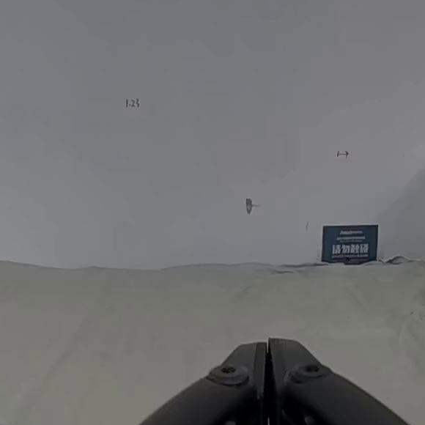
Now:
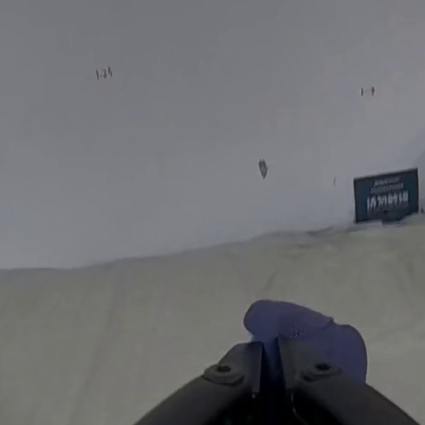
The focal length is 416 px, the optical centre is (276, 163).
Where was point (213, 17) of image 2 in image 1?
[229, 75]
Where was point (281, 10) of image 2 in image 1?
[283, 79]
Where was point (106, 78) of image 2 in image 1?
[133, 106]
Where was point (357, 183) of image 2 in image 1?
[326, 230]
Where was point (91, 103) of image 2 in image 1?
[115, 125]
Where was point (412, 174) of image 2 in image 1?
[373, 229]
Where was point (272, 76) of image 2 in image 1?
[267, 130]
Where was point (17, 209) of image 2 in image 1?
[25, 205]
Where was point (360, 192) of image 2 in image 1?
[327, 238]
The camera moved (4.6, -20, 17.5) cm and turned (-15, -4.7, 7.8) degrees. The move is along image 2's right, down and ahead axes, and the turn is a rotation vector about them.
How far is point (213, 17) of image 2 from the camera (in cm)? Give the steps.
Match in image 1: (229, 75)
Lens distortion: too large to triangulate
Depth ≈ 89.0 cm
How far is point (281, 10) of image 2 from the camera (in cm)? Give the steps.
Match in image 1: (283, 79)
Lens distortion: too large to triangulate
Depth ≈ 89.9 cm
